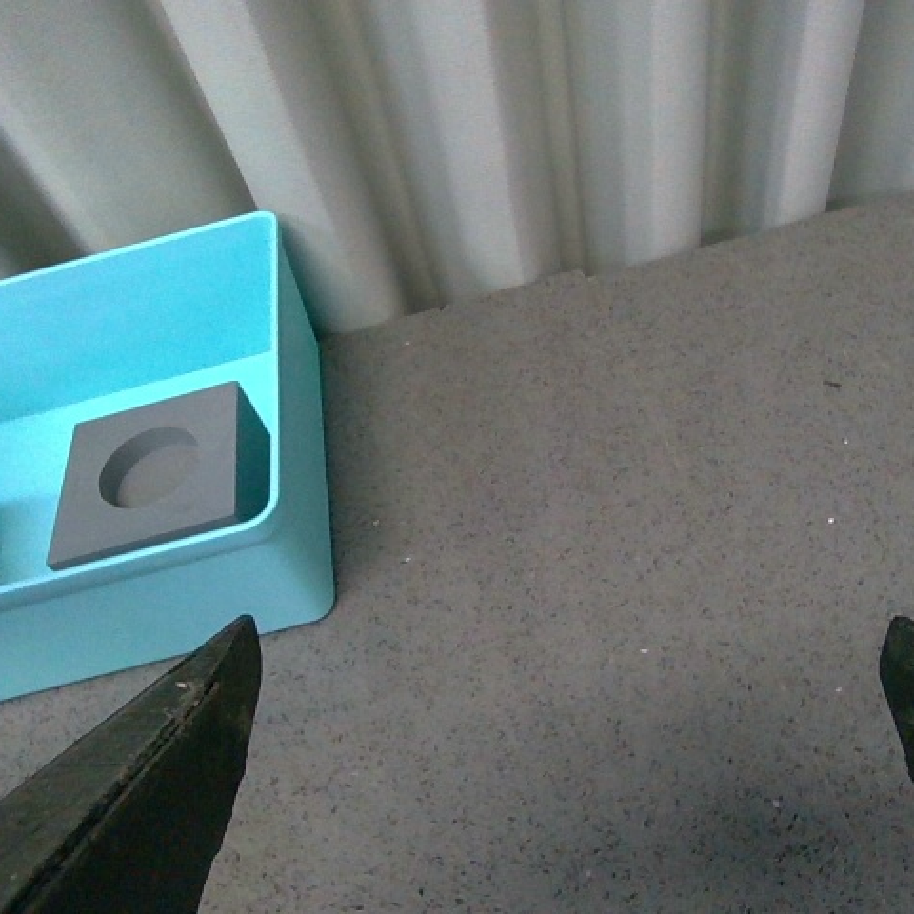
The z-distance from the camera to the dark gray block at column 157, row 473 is 376 millimetres.
